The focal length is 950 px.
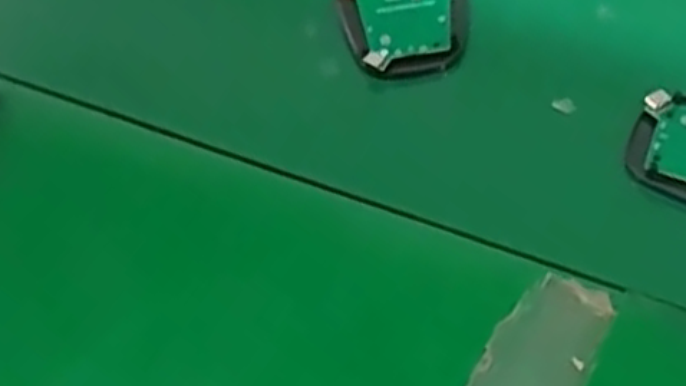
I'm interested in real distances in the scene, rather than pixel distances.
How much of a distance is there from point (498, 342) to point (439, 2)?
0.20 meters

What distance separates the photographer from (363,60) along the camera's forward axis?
439mm

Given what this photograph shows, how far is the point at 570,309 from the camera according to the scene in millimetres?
339

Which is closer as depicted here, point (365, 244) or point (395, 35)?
point (365, 244)

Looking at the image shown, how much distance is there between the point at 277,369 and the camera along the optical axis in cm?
34.6

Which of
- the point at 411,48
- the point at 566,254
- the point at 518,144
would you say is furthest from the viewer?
the point at 411,48

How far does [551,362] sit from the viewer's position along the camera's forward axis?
0.33 meters

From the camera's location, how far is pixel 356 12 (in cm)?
46.8

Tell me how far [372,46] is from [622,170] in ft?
0.44

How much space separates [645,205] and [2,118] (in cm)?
29.8

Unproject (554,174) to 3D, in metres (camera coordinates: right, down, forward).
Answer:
(0.087, -0.008, 0.384)

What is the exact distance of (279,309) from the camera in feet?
1.20

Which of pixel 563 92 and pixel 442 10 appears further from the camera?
pixel 442 10

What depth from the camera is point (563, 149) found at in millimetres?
392

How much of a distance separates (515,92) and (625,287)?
0.12 metres

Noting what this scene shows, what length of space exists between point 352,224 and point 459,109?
0.08 meters

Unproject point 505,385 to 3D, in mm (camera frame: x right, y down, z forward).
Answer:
(57, 67, 324)

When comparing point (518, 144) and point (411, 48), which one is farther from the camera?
point (411, 48)

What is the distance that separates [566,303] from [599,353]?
0.98 inches

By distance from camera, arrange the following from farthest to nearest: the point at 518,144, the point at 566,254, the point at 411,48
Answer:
the point at 411,48 > the point at 518,144 > the point at 566,254

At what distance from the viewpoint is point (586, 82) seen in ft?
1.36

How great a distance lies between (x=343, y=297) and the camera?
0.36 metres

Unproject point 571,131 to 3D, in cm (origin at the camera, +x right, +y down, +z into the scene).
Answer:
(9.7, -2.6, 39.8)
